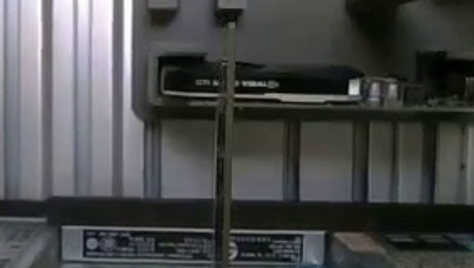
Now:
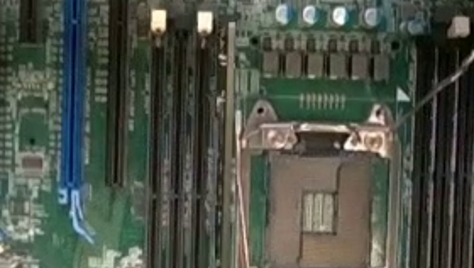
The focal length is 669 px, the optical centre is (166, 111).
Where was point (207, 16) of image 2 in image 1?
out of view
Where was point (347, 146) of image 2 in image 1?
out of view
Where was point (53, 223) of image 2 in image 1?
out of view
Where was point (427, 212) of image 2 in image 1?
out of view
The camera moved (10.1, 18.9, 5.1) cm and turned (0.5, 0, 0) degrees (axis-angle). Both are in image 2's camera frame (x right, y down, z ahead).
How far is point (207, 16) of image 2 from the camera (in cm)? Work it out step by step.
Same point in image 1: out of view, so can't triangulate
Estimated depth: about 29.3 cm
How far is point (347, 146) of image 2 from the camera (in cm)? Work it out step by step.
Same point in image 1: out of view, so can't triangulate
Estimated depth: about 31.3 cm
